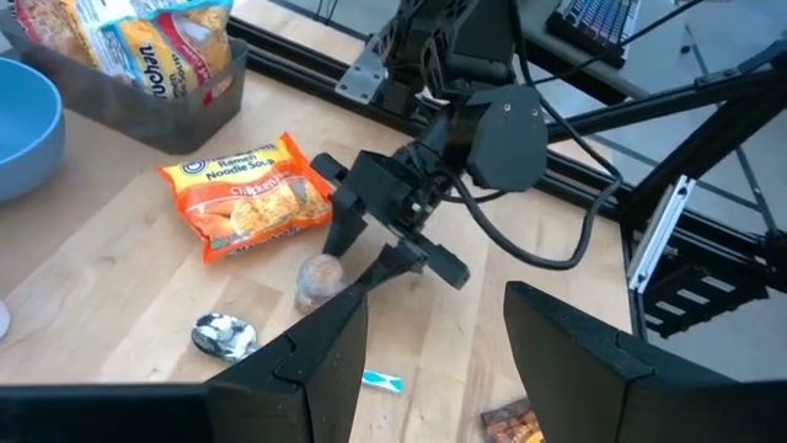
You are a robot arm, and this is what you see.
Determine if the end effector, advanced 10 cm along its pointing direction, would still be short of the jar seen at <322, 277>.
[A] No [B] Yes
B
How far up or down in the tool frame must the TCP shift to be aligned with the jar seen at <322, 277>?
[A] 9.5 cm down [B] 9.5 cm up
A
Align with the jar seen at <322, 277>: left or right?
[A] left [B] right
A
